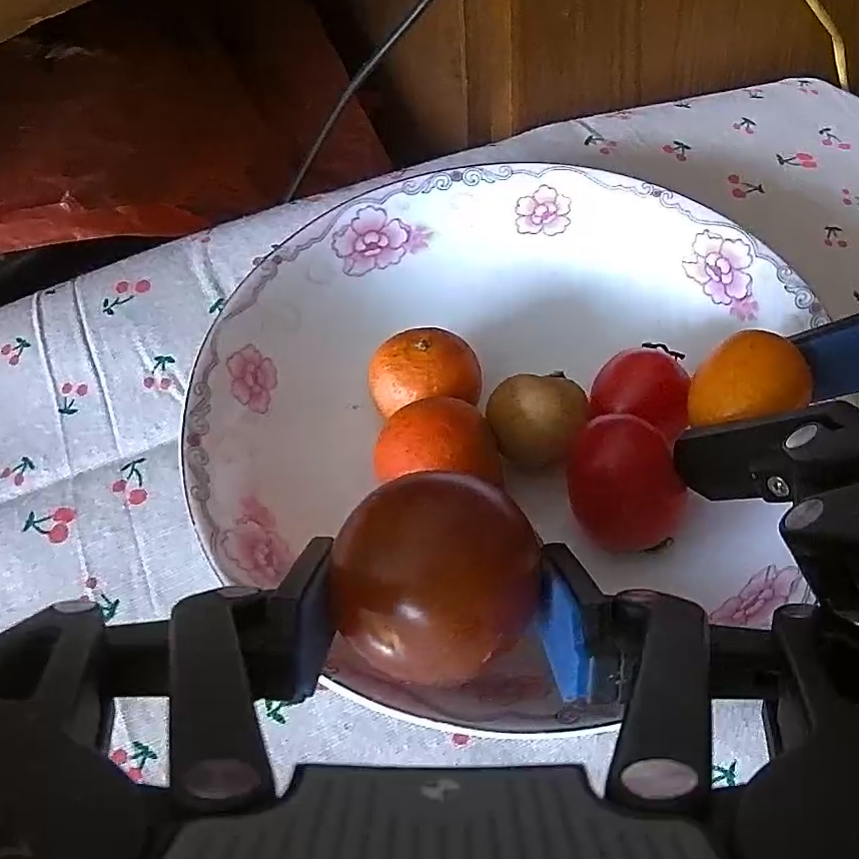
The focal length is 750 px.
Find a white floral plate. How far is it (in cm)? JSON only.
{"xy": [553, 269], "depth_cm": 24.5}
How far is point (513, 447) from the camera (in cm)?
18.8
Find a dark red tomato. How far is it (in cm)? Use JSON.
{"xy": [625, 491], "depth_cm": 16.9}
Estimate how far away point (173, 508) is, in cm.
20.6
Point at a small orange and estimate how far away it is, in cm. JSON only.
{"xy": [753, 372], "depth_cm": 16.4}
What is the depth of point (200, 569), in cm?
19.5
